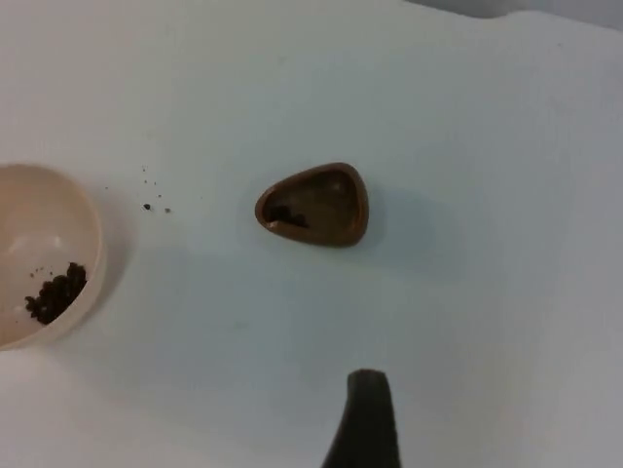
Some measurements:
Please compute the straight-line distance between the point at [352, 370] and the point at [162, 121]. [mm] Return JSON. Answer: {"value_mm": 292}
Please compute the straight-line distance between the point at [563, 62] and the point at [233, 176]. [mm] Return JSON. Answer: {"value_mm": 338}
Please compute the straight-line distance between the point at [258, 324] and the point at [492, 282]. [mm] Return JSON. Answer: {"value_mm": 194}
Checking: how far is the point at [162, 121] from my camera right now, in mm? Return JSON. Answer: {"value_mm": 560}
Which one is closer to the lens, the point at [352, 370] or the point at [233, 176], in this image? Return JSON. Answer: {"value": "point at [352, 370]"}
